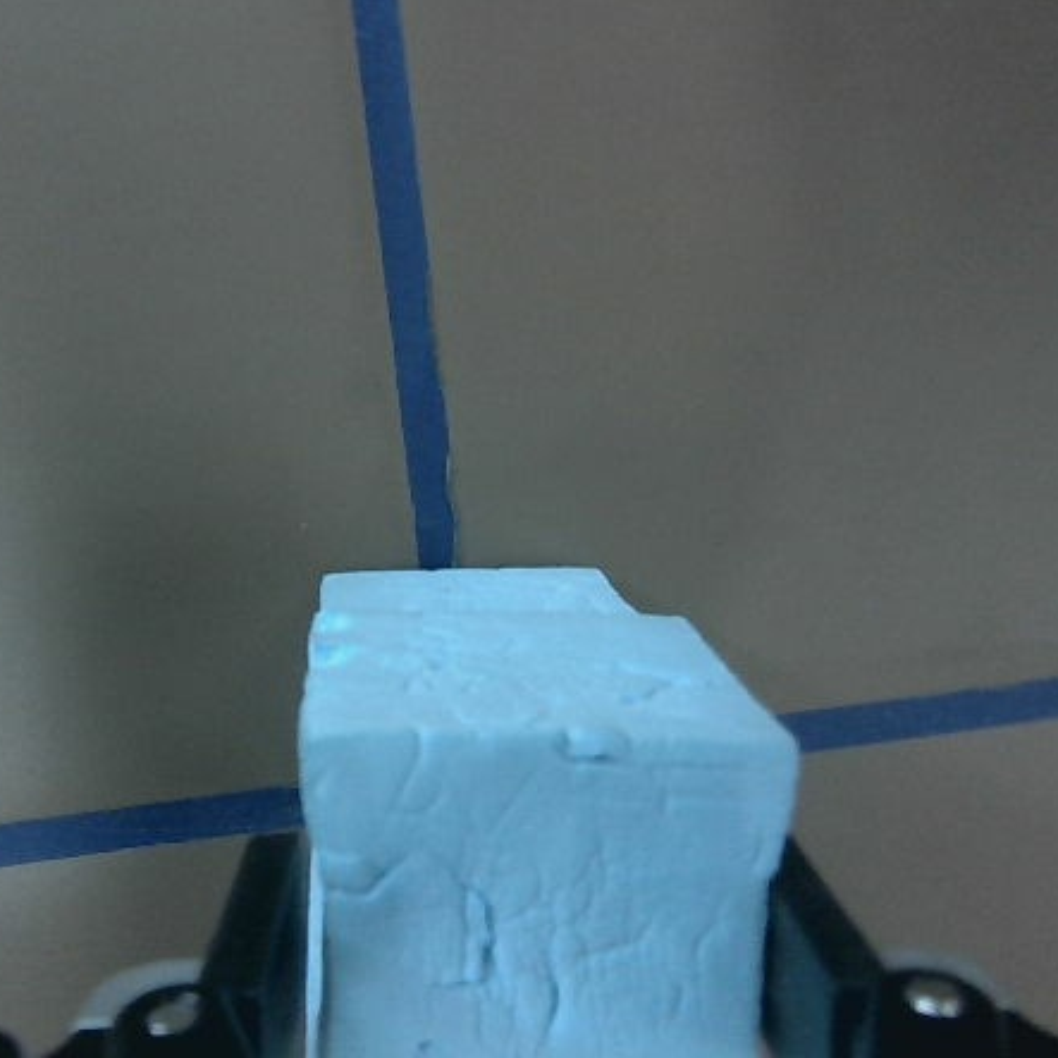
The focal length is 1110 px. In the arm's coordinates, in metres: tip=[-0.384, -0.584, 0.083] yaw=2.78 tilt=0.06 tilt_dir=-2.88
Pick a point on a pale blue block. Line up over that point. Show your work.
Pale blue block: pixel (543, 870)
Going straight down, the gripper lands at: (515, 886)
Error right in the picture ≈ 0.002 m
Error up in the picture ≈ 0.009 m
Picture right, in the arm's axes = (cos(yaw), sin(yaw)) = (cos(2.78), sin(2.78)) = (-0.935, 0.354)
Picture up, in the arm's axes = (-sin(yaw), cos(yaw)) = (-0.354, -0.935)
Move = error right × picture right + error up × picture up = 0.002 × (-0.935, 0.354) + 0.009 × (-0.354, -0.935) = (-0.005, -0.008) m
New position = tip + move = (-0.384, -0.584) + (-0.005, -0.008) = (-0.389, -0.592) m
Distance to move = √((-0.005)² + (-0.008)²) = 0.009 m
Lined up before moving (within 0.02 m)? 0.009 < 0.02, so yes
